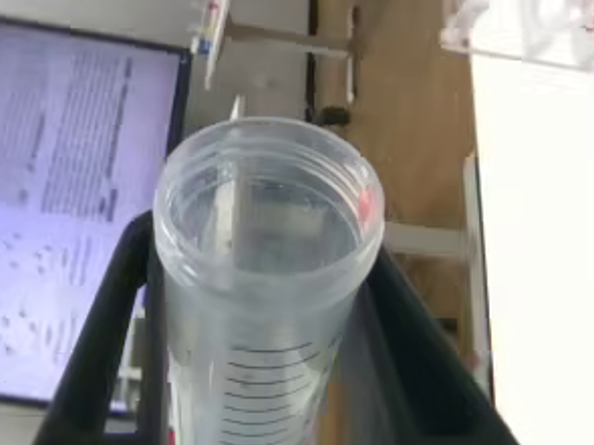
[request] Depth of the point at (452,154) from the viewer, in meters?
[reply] 2.096 meters
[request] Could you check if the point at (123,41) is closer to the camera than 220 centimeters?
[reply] No
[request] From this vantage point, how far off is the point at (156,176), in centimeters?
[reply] 302.2 centimeters
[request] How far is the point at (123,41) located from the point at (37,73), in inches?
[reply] 18.6 inches
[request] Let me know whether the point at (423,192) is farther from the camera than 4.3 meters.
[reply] No
